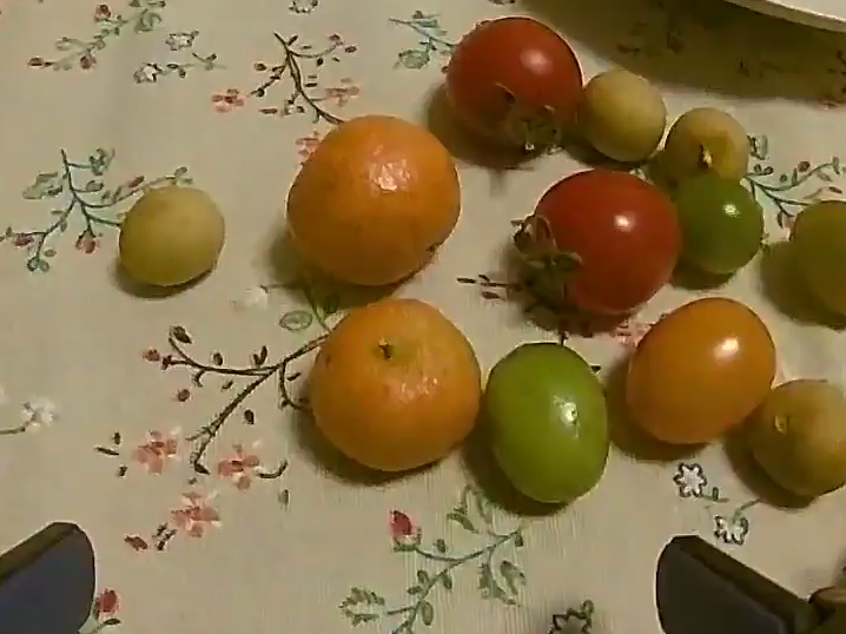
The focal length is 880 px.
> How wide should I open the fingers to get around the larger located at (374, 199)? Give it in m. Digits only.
0.039
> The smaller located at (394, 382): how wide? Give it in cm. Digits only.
3.7
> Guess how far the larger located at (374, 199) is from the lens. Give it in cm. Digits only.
20.1
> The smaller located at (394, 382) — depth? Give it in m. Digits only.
0.180
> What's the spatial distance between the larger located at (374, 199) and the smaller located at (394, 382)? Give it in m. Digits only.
0.046
